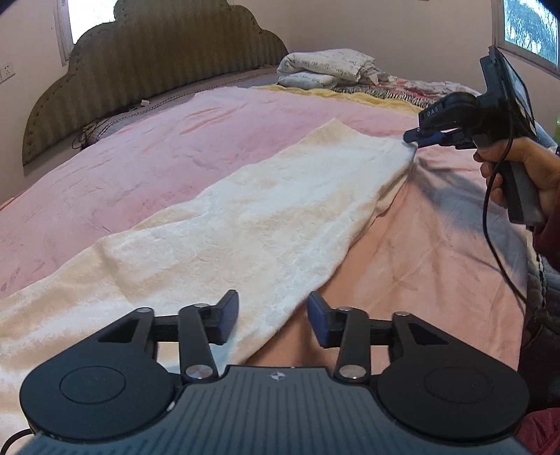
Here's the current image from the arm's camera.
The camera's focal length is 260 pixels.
Operator: How far into the scene is the pink bed cover at x=157, y=147, counting from the camera in centimetres?
Robot: 45.0 centimeters
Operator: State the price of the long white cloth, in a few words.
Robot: Can't tell from the photo.
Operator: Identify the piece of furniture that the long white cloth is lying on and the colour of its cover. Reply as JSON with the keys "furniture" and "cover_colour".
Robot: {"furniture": "bed", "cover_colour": "pink"}
Operator: What depth would a depth sensor at the camera report for the padded olive headboard at x=157, y=60 in centimetres?
Robot: 120.4 centimeters
Operator: Say how far the padded olive headboard at x=157, y=60 is from the pink bed cover at x=157, y=147. Answer in centimetres.
Robot: 126.9 centimeters
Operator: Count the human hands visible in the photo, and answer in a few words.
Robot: One hand.
